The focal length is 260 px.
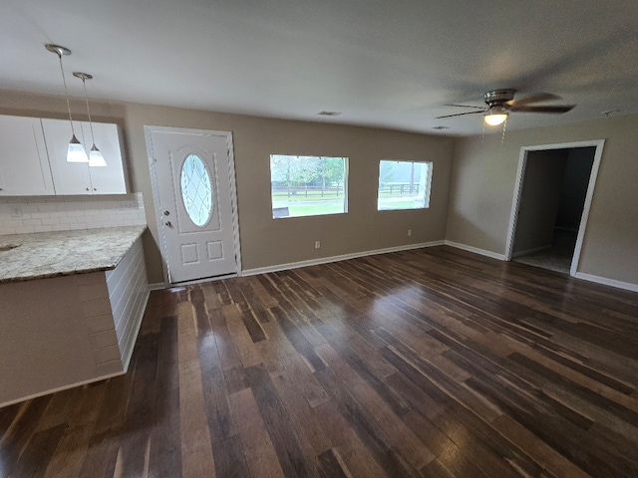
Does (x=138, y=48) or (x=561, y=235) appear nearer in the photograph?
(x=138, y=48)

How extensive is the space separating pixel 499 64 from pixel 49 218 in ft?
15.5

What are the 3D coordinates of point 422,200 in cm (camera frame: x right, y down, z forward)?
(236, -88, 597)

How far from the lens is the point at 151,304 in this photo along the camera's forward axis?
3254 mm

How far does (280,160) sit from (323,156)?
0.76 meters

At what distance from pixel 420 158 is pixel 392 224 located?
1.49 meters

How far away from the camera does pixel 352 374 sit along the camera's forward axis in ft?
6.86

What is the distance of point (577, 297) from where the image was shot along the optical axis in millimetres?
3469

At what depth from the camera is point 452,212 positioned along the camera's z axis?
6039 mm

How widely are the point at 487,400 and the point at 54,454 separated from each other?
8.91ft

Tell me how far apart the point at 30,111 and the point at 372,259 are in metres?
5.03

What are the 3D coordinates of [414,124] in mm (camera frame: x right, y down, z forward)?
(1606, -1925, 4406)

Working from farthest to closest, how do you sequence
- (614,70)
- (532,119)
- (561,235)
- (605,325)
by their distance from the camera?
(561,235)
(532,119)
(605,325)
(614,70)

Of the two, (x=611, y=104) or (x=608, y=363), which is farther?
(x=611, y=104)

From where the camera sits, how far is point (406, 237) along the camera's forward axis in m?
5.77

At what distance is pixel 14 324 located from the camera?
5.74ft

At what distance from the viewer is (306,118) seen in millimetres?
3941

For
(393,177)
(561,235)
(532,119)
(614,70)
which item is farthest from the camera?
(561,235)

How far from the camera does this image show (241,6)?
1.37 meters

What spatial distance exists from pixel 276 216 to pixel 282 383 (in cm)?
281

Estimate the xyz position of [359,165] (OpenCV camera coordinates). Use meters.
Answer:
(0.74, -1.35, 4.82)

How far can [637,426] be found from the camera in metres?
1.65

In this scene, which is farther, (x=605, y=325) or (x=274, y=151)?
(x=274, y=151)
